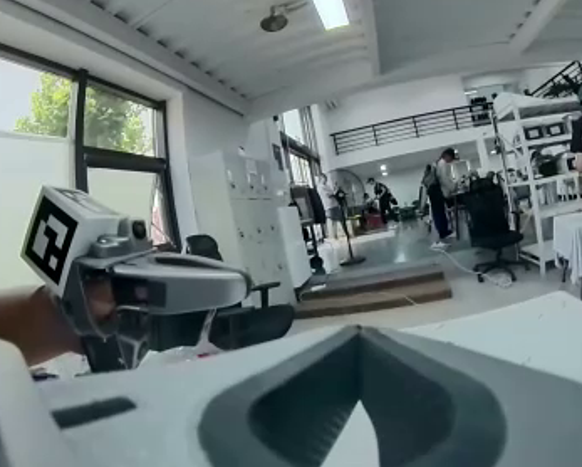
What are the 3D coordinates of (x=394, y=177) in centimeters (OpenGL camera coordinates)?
(176.9, 97.0, -403.0)

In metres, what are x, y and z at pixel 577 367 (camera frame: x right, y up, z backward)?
(0.483, -0.271, -0.245)

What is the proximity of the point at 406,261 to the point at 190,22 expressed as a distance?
3514 mm

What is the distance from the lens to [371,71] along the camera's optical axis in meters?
2.617

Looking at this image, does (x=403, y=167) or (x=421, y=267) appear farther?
(x=403, y=167)

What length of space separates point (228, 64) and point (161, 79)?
2.451 feet

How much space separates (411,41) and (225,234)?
285.8 cm

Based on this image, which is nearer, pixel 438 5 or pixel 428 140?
pixel 438 5

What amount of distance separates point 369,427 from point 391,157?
4.188 metres

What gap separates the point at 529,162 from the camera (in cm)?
172.2

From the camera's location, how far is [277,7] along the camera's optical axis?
1.665m

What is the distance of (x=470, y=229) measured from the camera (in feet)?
8.104

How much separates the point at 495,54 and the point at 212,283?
3869 mm

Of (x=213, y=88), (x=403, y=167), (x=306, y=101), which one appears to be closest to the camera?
(x=213, y=88)

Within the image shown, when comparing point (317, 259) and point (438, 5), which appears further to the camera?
point (317, 259)

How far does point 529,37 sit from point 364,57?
6.771 feet

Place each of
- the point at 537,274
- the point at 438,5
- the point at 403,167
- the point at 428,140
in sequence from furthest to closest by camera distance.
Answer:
the point at 403,167 > the point at 428,140 > the point at 537,274 > the point at 438,5

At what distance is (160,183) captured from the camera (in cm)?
249.1

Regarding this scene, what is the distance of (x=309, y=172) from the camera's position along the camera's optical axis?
4.573m

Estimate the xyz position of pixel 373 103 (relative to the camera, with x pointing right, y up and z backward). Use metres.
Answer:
(1.294, 2.194, -3.736)

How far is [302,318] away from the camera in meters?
2.871

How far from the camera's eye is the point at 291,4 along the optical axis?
1.632 meters

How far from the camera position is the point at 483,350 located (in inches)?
17.18
